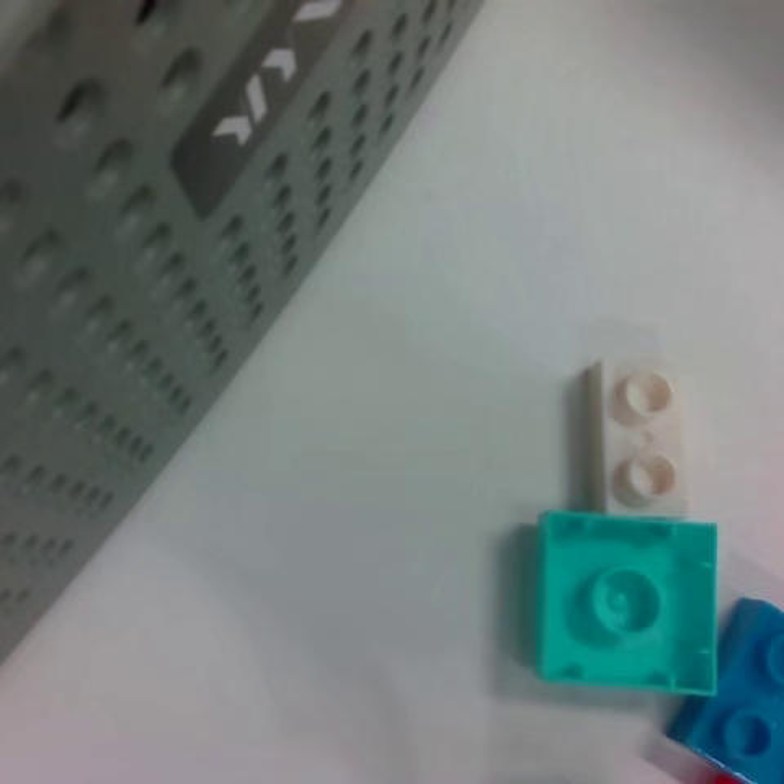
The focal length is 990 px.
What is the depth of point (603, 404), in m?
0.197
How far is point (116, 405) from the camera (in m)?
0.135
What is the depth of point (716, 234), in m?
0.209
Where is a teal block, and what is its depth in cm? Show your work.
Pixel: (629, 583)
Endpoints: (538, 600), (716, 604)
Span in the image = √((716 − 538)² + (604 − 600)²) = 178 px
Real span ≈ 3.3 cm
Distance = focal length × real span ÷ span in the image = 990 × 3.3 ÷ 178 = 18.4 cm
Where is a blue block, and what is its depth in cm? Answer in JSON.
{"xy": [760, 727], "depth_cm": 18.5}
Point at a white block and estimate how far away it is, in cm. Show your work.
Pixel: (636, 396)
Endpoints: (632, 361), (642, 514)
Span in the image = √((642 − 632)² + (514 − 361)²) = 153 px
Real span ≈ 3.0 cm
Distance = focal length × real span ÷ span in the image = 990 × 3.0 ÷ 153 = 19.4 cm
